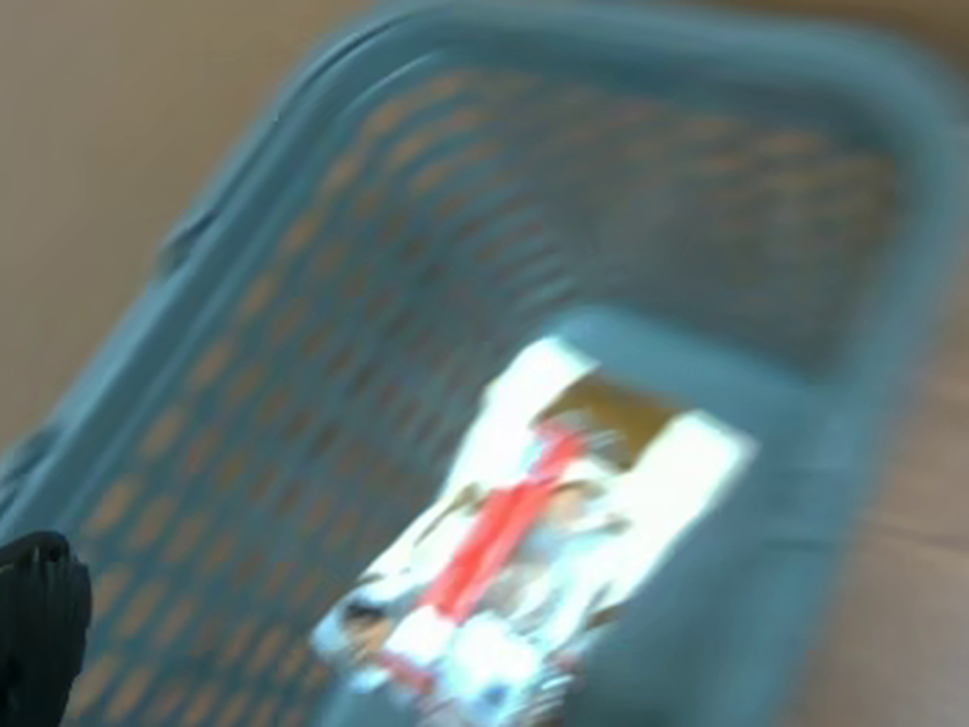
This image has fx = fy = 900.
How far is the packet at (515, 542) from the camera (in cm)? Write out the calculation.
Real size ≈ 13.0 cm
Edges: (440, 491), (617, 613)
Size in the image = √((617 - 440)² + (613 - 491)²) = 215 px
Distance = focal length · real size / size in the image = 900 · 13.0 / 215 = 54.4 cm
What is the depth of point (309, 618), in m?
0.50
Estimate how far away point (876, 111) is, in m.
0.30
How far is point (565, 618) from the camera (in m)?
0.48
